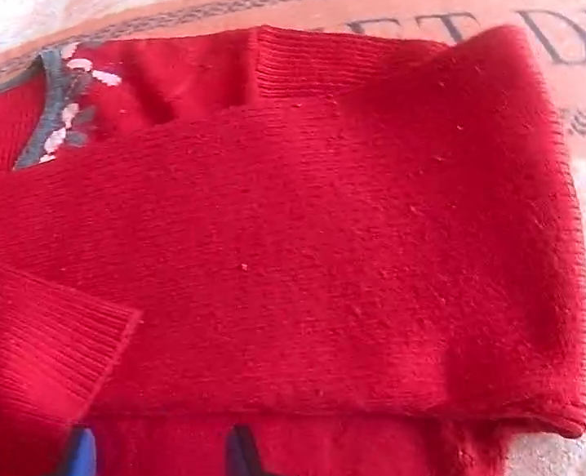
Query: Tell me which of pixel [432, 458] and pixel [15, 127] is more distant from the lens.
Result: Depth comparison of pixel [432, 458] and pixel [15, 127]: the farther is pixel [15, 127].
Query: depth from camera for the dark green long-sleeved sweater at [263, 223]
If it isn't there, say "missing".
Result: missing
